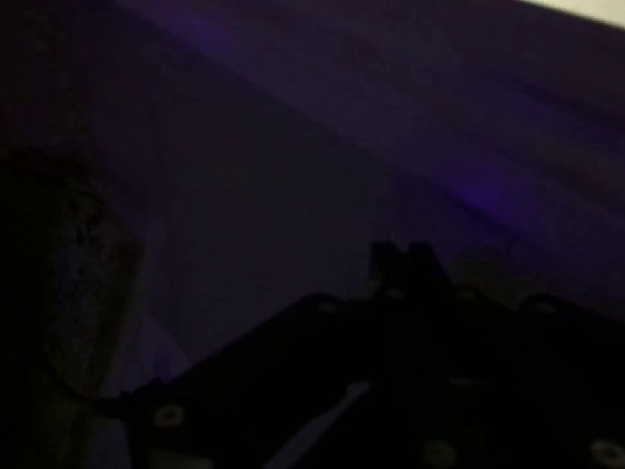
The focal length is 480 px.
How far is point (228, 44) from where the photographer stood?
0.27m

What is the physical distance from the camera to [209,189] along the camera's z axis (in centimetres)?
29.1

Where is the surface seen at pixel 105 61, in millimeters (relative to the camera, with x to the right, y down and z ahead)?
(-159, -133, 371)

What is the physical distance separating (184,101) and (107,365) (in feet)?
0.73

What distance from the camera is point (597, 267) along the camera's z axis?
15.3cm

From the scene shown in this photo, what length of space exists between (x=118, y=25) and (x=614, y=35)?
327mm

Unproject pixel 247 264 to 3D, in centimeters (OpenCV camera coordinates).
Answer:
(-3.7, 1.7, 27.0)

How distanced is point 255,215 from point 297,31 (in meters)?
0.10

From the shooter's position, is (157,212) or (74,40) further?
(74,40)

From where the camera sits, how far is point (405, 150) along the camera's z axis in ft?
0.64

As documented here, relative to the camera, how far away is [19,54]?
498 millimetres

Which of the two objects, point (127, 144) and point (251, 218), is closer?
point (251, 218)

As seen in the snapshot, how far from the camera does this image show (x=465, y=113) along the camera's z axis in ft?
0.59

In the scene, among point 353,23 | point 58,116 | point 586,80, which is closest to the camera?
point 586,80

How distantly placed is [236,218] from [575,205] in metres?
0.18

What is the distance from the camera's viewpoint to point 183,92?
0.990 ft

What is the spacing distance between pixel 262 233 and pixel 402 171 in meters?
0.09

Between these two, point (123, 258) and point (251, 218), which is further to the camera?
point (123, 258)

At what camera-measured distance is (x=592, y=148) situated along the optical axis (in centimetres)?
15.2

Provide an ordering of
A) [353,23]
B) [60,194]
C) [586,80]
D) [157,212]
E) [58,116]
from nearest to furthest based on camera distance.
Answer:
[586,80] < [353,23] < [157,212] < [60,194] < [58,116]

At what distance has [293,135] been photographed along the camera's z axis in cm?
23.8

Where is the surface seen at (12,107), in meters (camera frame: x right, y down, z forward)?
(-0.317, -0.135, 0.511)

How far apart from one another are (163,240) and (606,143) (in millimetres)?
268
